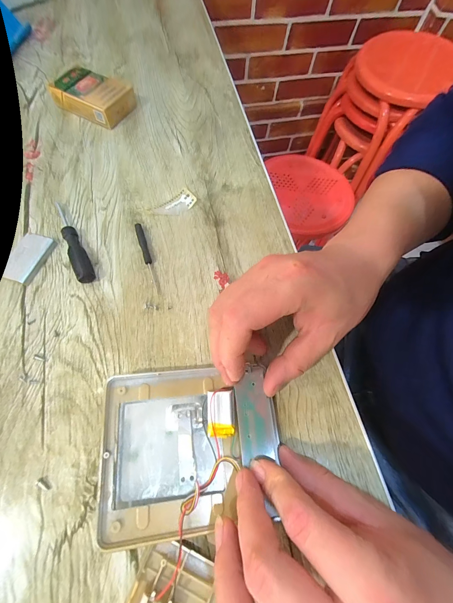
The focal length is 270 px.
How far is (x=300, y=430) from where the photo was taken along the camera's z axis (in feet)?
0.676

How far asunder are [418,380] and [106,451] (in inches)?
11.40

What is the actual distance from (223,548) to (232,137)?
1.285 ft

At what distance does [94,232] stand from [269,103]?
944mm

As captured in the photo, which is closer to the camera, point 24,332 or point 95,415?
point 95,415

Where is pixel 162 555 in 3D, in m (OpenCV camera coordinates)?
(-0.041, 0.164, 0.171)

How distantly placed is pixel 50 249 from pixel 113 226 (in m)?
0.063

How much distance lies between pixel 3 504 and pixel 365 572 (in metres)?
0.222

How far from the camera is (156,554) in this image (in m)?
0.171

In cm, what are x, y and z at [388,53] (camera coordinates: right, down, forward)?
(46.0, -70.3, 75.3)

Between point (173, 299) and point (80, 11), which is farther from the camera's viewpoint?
point (80, 11)

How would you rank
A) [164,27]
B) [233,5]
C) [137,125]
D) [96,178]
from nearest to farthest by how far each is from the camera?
[96,178], [137,125], [164,27], [233,5]

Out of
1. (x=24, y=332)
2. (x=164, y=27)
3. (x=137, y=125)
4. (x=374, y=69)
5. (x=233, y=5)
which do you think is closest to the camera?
(x=24, y=332)

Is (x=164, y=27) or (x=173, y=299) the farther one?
(x=164, y=27)

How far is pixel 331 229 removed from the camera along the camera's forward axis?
2.204 feet

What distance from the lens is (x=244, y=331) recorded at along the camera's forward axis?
0.159m

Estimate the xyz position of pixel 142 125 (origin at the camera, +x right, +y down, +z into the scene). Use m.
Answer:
(-0.106, -0.222, 0.335)

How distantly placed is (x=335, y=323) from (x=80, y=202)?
28.2cm

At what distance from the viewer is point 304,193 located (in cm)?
72.6

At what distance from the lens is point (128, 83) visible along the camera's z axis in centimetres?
36.5

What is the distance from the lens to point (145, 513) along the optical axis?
0.173 metres

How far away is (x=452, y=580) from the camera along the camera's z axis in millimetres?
127

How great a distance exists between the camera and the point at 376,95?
696mm
